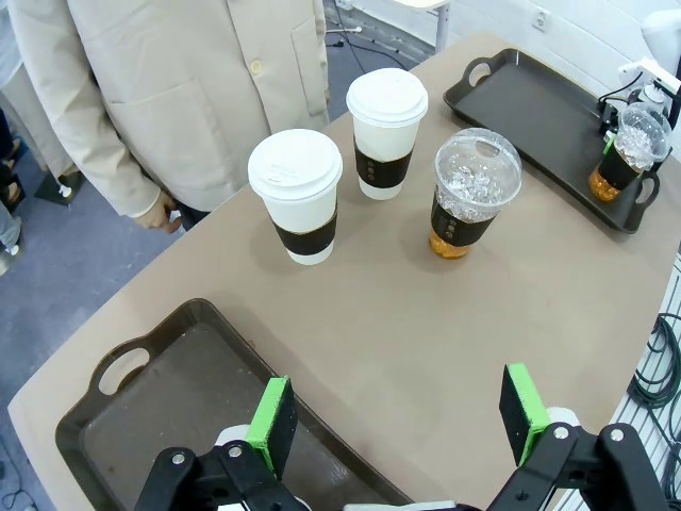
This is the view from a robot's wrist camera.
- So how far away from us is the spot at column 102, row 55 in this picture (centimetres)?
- 37.0 cm
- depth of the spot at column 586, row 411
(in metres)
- 0.385 m
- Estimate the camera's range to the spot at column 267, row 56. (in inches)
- 19.3 in
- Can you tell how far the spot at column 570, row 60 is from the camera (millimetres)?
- 1643 mm
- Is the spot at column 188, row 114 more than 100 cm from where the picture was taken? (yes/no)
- no
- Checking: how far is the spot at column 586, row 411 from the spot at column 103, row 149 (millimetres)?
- 759 mm
